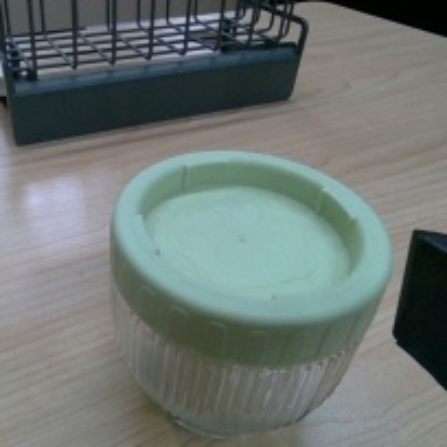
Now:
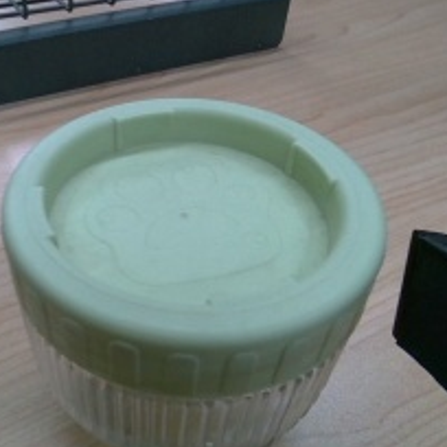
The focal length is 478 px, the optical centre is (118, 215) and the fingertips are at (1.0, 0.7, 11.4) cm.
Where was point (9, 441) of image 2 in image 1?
[88, 419]
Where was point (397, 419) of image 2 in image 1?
[398, 411]
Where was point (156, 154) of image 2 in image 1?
[214, 193]
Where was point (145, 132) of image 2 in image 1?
[206, 176]
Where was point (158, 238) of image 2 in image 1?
[225, 255]
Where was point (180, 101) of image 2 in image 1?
[232, 153]
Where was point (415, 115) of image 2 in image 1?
[409, 165]
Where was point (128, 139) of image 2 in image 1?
[193, 181]
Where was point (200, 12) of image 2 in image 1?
[223, 67]
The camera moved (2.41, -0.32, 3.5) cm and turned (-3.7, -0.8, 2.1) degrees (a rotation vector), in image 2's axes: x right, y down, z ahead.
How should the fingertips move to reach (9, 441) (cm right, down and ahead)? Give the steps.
Match in image 1: (88, 419)
Lens distortion: small
With the camera's turn undone = (88, 419) rotated by (3.7, 0.8, -2.1) degrees = (102, 384)
Parallax in x = 102 − 9 = 93 px
Pixels from centre = 102 − 118 = -16 px
Depth = (focal length × move right − pixels from centre × move ahead) ÷ parallax = (478 × 2.41 − (-16) × 3.5) ÷ 93 = (1151.98 − (-56)) ÷ 93 = 1207.98 ÷ 93 = 13.0 cm
Right of the camera = (x − centre x) × depth ÷ focal length = (9 − 118) × 13.0 ÷ 478 = -3.0 cm
Down from the camera = (y − centre y) × depth ÷ focal length = (441 − 215) × 13.0 ÷ 478 = 6.1 cm
Offset = (right, down, depth) − fingertips = (-3.0, 6.1, 13.0) − (1.0, 0.7, 11.4) = (-4.0, 5.4, 1.6) cm
Between the fingers? no
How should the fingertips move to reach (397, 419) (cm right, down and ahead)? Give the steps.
Match in image 1: (398, 411)
Lens distortion: small
With the camera's turn undone = (398, 411) rotated by (3.7, 0.8, -2.1) degrees = (407, 367)
Parallax in y = 367 − 419 = -52 px
Pixels from centre = 367 − 215 = 152 px
Depth = (focal length × move down − pixels from centre × move ahead) ÷ parallax = (478 × (-0.32) − 152 × 3.5) ÷ (-52) = (-152.96 − 532) ÷ (-52) = -684.96 ÷ (-52) = 13.2 cm
Right of the camera = (x − centre x) × depth ÷ focal length = (397 − 118) × 13.2 ÷ 478 = 7.7 cm
Down from the camera = (y − centre y) × depth ÷ focal length = (419 − 215) × 13.2 ÷ 478 = 5.6 cm
Offset = (right, down, depth) − fingertips = (7.7, 5.6, 13.2) − (1.0, 0.7, 11.4) = (6.7, 4.9, 1.8) cm
Between the fingers? no
